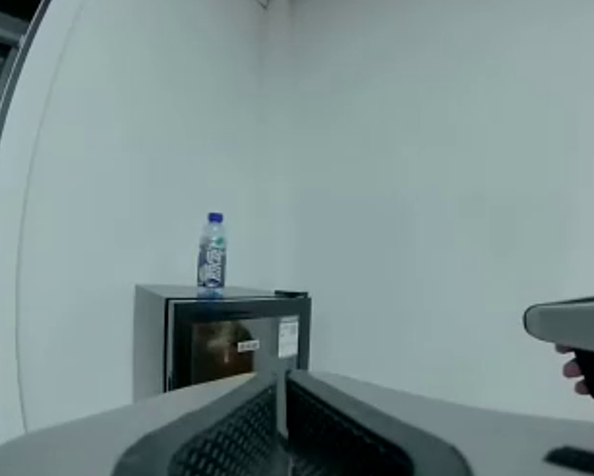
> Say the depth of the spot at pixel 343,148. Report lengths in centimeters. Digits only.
118.9
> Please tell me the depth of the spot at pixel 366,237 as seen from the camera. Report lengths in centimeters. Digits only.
110.8
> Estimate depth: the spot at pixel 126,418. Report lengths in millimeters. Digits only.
66
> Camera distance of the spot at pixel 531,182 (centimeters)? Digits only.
81.2
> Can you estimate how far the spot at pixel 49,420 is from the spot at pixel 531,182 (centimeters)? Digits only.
162.9
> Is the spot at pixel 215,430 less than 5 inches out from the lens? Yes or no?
yes
